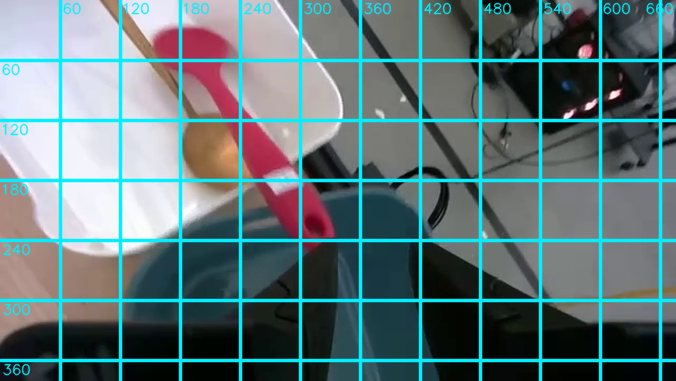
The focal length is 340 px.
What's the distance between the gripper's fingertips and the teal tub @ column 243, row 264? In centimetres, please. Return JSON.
{"result_cm": 11.6}
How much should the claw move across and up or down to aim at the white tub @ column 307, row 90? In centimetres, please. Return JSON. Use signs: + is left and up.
{"left_cm": 3.0, "up_cm": 4.3}
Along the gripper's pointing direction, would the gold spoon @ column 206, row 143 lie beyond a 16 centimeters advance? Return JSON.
{"result": false}
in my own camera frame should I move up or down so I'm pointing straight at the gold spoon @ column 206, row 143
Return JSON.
{"result": "up"}
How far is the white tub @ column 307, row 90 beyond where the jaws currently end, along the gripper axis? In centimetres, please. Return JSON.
{"result_cm": 10.2}
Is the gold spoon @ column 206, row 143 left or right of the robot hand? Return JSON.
{"result": "left"}
